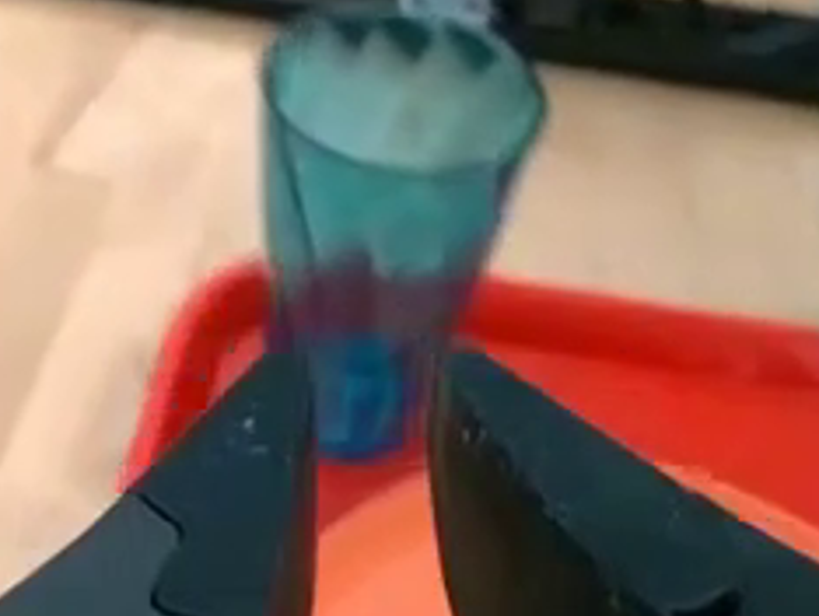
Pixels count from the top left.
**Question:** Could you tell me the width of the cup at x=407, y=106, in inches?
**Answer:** About 3.0 in

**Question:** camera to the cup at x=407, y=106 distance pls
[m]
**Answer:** About 0.401 m

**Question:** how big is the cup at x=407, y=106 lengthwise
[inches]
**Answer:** About 6.4 in

